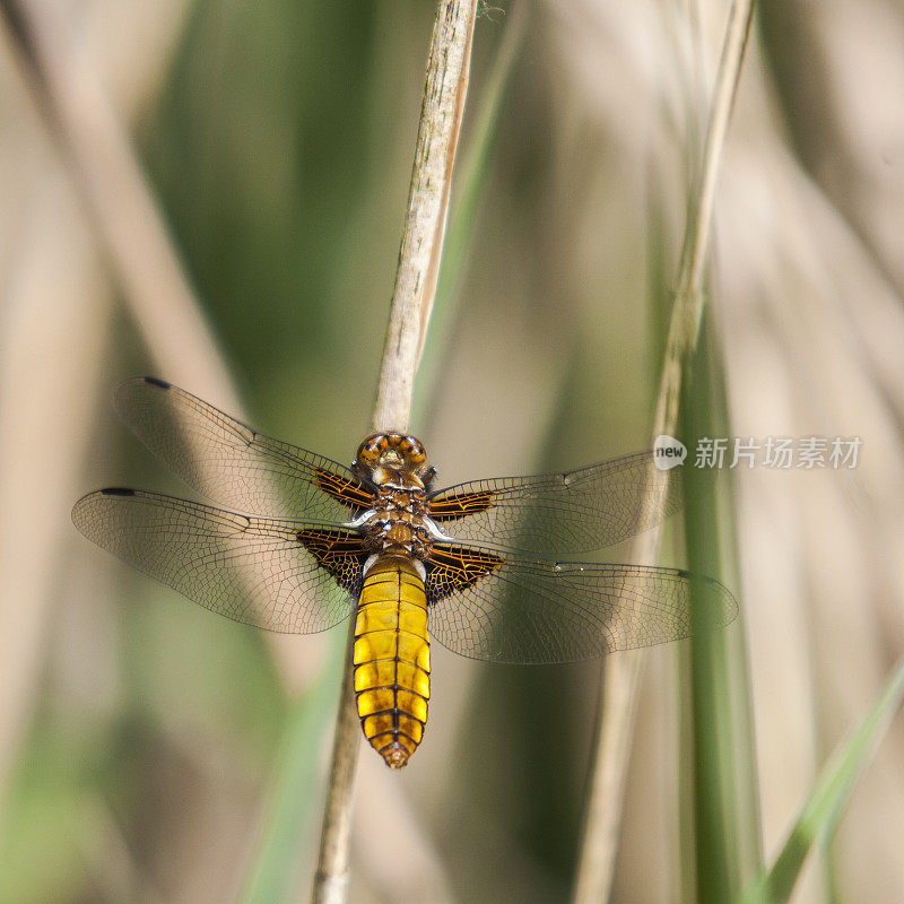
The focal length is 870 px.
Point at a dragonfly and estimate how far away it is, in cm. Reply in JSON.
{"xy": [398, 553], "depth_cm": 9.4}
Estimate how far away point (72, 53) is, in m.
0.11
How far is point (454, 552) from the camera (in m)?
0.10
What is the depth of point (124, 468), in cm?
11.5
